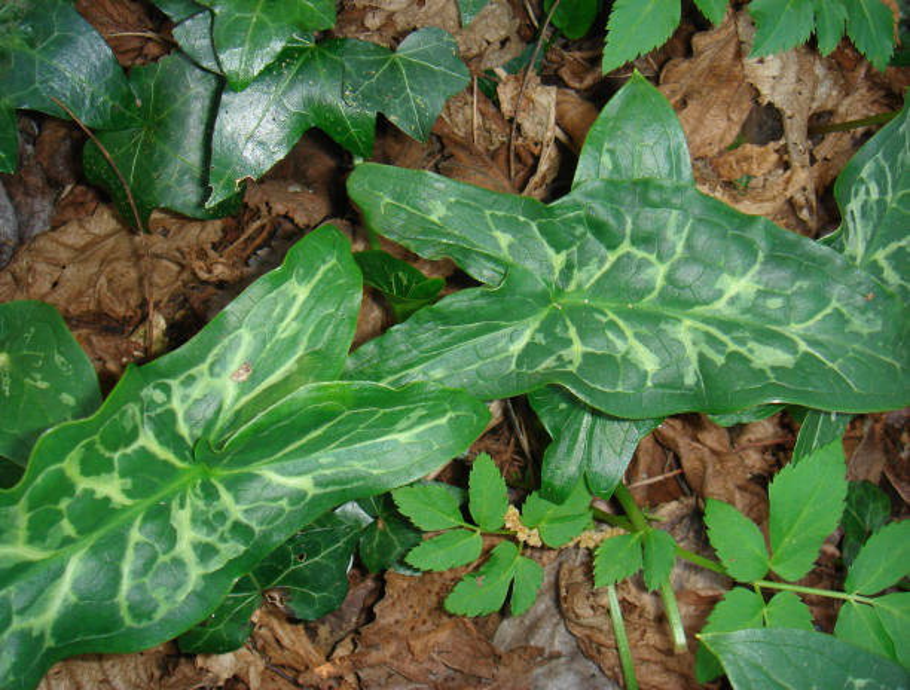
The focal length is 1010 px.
The glossy green leaf at (878, 208) or the thin brown stick at (139, 228): which one is nearer the camera?
the glossy green leaf

what depth is the lobed ivy leaf at (295, 579) at
(in centimeters)
31.5 centimetres

Of pixel (561, 304) and pixel (876, 509), which one is farther from the camera?
pixel (876, 509)

Determine whether pixel (84, 49) is positioned farther from the camera than pixel (112, 266).
no

Give an estimate of the distance between the glossy green leaf at (878, 208) and the lobed ivy leaf at (295, 579). (in centimeters)
20.6 centimetres

Tell me the distance between the thin brown stick at (139, 228) and pixel (112, 266). (in centimeters)
2.4 centimetres

